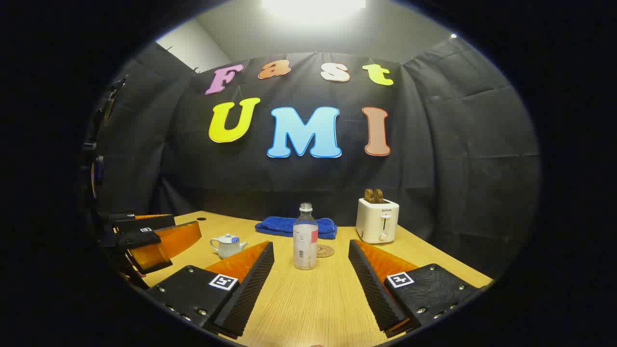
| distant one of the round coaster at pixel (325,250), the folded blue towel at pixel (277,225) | The folded blue towel. |
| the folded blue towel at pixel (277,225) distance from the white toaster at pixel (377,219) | 15.2 inches. |
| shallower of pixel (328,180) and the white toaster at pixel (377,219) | The white toaster at pixel (377,219). |
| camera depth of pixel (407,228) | 26.2 inches. |
